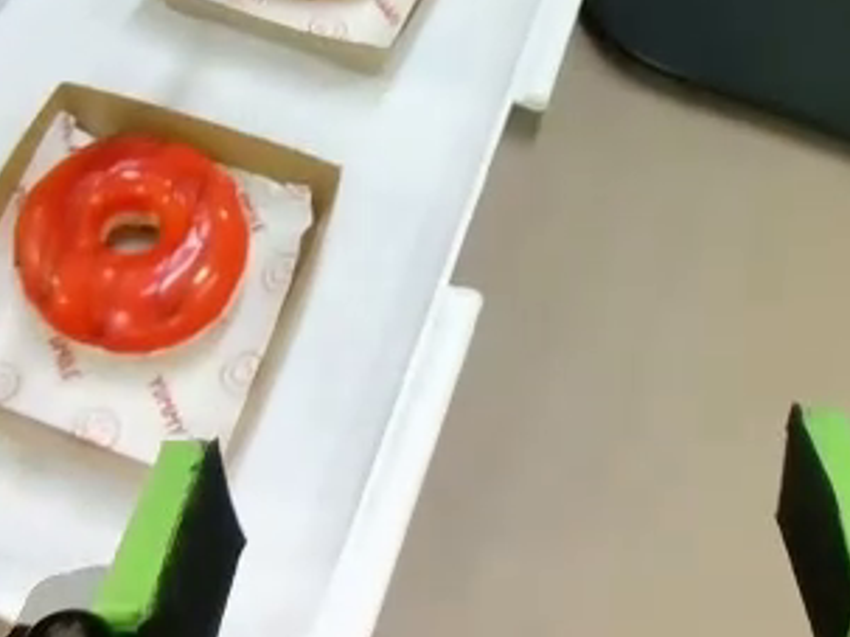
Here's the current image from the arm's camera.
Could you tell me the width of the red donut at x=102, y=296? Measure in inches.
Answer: 4 in
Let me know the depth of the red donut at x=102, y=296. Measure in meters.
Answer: 0.36 m
